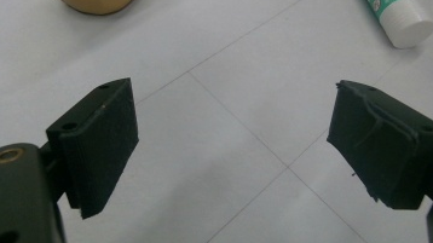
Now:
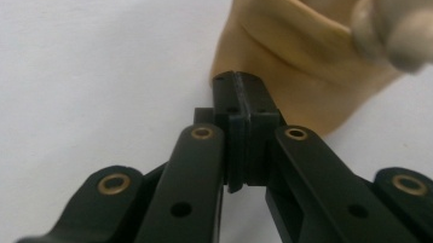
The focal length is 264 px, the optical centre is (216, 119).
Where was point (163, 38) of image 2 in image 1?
out of view
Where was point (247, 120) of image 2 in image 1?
moved
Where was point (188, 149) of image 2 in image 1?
on the gripper
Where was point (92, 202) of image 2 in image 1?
on the gripper
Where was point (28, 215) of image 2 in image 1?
[26, 20]
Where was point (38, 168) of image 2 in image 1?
[33, 4]
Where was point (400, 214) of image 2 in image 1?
on the gripper
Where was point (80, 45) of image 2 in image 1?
out of view
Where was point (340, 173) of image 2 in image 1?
on the gripper
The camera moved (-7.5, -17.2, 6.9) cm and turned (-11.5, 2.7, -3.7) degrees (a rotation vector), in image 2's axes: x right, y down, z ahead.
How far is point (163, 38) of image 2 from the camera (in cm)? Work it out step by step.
In image 1: out of view, so can't triangulate
Estimated depth: about 14.7 cm
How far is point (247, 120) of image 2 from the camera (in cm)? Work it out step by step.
In image 1: it moved, so can't triangulate
Estimated depth: about 8.7 cm
